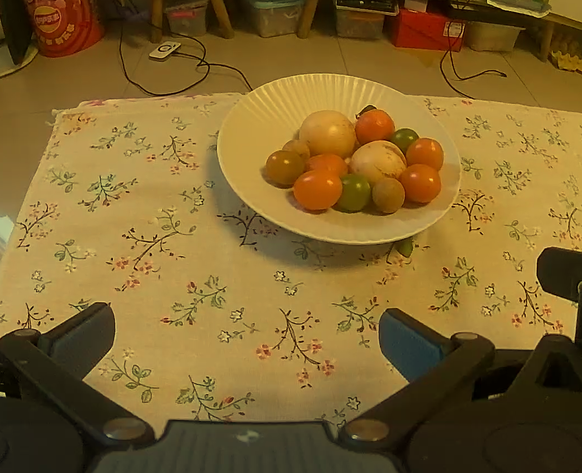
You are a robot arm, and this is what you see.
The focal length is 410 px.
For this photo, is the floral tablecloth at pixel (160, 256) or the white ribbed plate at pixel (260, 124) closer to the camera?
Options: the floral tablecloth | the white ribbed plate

the floral tablecloth

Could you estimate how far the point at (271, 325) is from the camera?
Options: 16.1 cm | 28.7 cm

28.7 cm

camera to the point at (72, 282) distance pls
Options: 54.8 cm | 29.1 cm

29.1 cm

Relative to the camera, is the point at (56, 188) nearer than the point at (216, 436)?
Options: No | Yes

No

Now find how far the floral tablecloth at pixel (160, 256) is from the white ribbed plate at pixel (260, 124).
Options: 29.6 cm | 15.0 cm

15.0 cm

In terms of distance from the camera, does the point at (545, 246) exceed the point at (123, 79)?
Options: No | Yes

No

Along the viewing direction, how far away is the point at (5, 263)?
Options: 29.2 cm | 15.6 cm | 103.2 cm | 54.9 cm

29.2 cm

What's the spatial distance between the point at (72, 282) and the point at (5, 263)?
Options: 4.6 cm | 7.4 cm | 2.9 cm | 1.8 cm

7.4 cm

